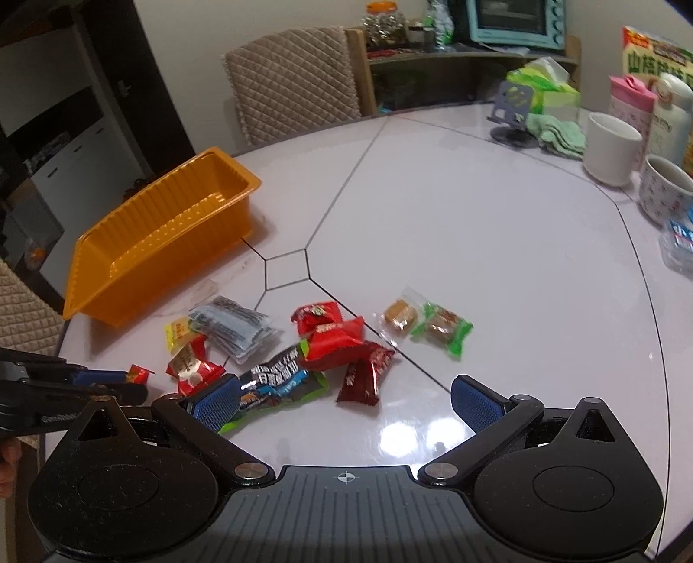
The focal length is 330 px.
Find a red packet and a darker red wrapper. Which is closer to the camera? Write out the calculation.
Red packet: pixel (314, 313), depth ≈ 25.8 cm
Darker red wrapper: pixel (362, 382), depth ≈ 21.8 cm
Compare the depths: 21.8 < 25.8
Closer: darker red wrapper
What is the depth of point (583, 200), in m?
0.315
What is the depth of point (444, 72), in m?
1.130
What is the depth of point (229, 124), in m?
1.227
